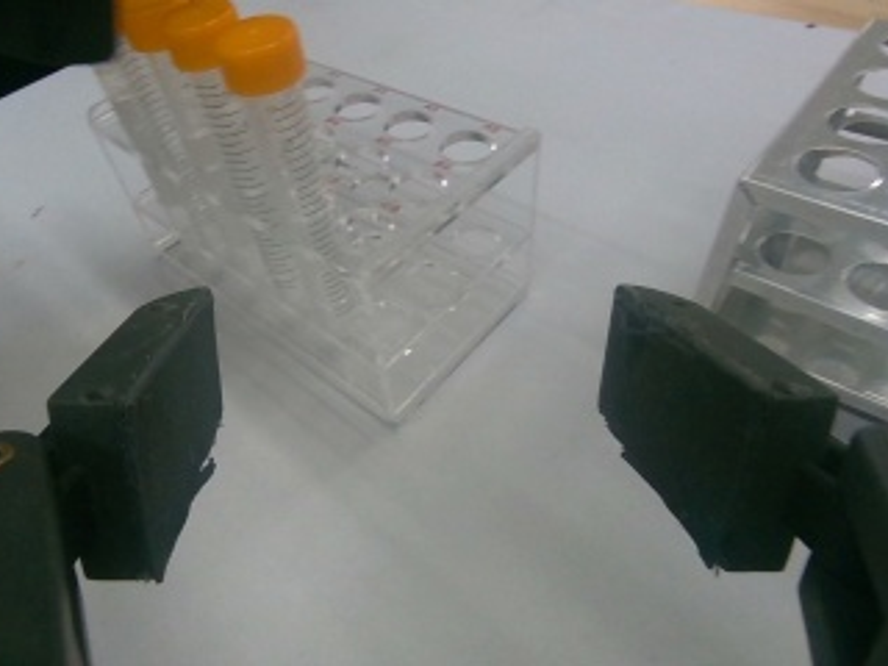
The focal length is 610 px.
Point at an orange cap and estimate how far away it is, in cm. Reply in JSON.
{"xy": [259, 48], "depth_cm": 14.0}
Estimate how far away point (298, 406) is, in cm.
22.2
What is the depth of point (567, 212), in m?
0.269
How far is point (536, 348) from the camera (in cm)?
22.3
